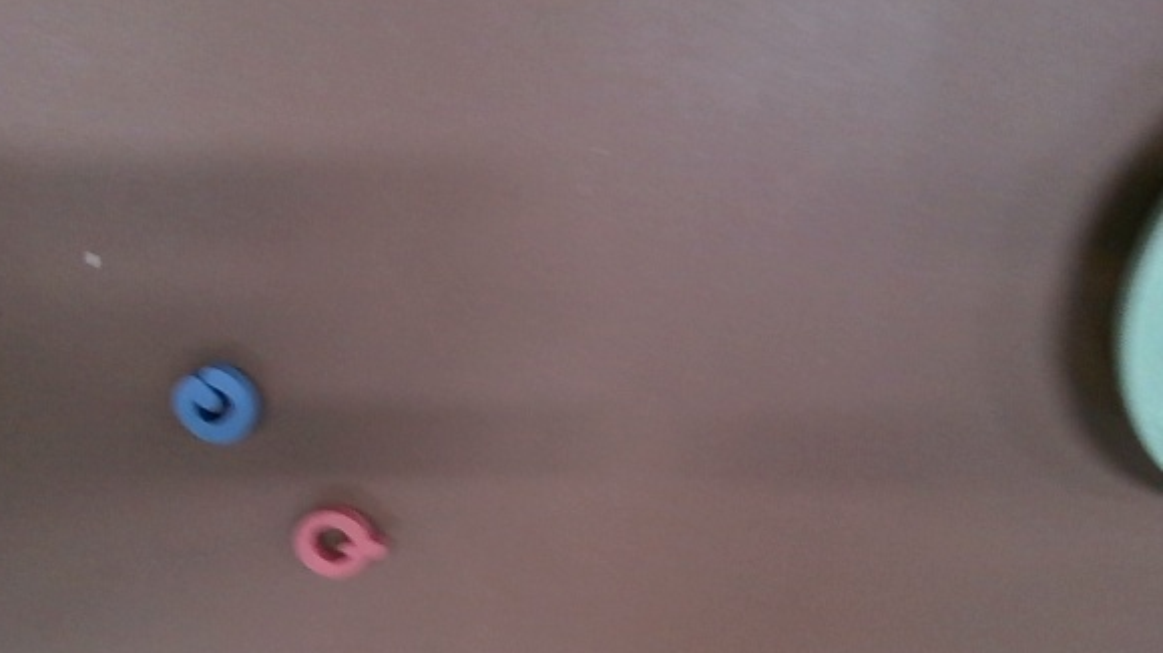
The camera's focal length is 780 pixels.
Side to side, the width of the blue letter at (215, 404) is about 3.6 centimetres.
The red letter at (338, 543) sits 34.7 centimetres from the camera.
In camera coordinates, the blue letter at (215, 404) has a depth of 31.7 centimetres.
